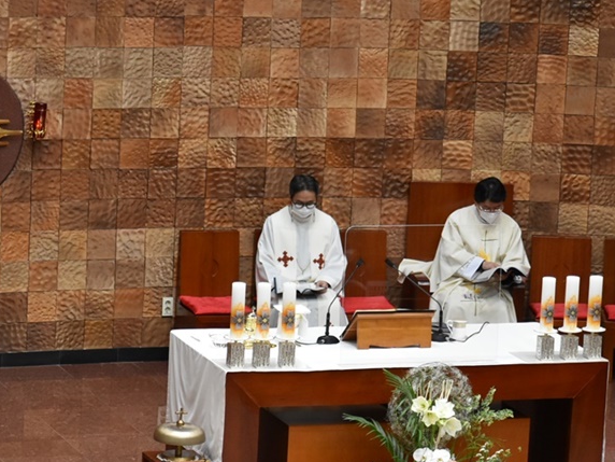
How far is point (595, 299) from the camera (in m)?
20.36
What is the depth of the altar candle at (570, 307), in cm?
1995.6
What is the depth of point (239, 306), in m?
19.83
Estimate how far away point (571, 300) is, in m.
19.92
